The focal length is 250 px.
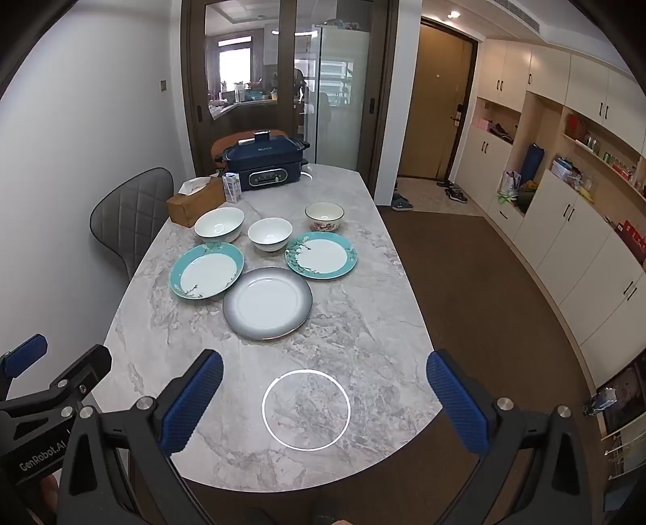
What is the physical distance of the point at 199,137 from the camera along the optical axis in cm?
159.8

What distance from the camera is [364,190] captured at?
97.0 cm

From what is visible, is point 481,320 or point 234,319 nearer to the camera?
point 234,319

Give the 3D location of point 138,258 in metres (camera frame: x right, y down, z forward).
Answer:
(-0.851, -0.101, 0.900)

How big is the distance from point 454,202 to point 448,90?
1519 mm

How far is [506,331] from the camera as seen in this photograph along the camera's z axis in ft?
4.577

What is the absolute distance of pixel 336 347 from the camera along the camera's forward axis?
1.599 ft

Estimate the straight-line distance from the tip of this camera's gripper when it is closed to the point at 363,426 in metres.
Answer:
0.338

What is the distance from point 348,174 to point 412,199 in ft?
5.788

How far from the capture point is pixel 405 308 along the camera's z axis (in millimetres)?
563

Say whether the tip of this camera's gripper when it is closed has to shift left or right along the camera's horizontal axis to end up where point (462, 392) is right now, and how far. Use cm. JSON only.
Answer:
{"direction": "right", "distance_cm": 5.4}

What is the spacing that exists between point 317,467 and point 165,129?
2.066 metres

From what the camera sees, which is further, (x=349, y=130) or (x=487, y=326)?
(x=349, y=130)

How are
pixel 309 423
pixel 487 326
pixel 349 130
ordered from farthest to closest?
pixel 349 130 → pixel 487 326 → pixel 309 423

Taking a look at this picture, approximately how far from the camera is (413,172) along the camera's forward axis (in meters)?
3.025

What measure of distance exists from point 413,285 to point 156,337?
1.568 m

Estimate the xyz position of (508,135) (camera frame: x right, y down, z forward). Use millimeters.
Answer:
(2213, -1744, 1955)

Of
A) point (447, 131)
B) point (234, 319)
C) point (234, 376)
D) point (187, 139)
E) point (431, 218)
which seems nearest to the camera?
point (234, 376)

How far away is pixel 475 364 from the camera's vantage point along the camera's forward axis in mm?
1244

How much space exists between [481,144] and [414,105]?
3.156 ft

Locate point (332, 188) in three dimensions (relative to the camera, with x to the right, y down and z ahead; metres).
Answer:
(0.035, -0.376, 0.964)

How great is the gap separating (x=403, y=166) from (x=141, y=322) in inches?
130.18

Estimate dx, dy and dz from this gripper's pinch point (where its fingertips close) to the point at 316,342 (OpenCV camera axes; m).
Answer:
(-0.016, 0.090, 0.364)

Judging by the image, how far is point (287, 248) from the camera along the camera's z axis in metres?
0.669

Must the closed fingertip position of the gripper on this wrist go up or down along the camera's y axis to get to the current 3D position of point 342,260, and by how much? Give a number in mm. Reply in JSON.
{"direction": "up", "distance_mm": 90}

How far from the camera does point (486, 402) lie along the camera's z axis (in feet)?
0.228
